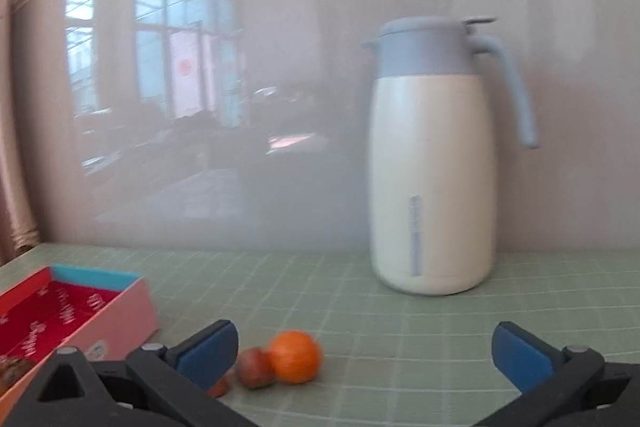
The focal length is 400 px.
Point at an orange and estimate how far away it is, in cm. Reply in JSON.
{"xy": [294, 353], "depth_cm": 26.5}
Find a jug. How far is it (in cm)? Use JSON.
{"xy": [432, 157], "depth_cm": 34.4}
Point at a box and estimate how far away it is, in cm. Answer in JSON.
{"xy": [103, 312], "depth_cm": 26.9}
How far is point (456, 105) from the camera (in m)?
0.33
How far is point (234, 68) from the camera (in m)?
0.48
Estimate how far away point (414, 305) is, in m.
0.38
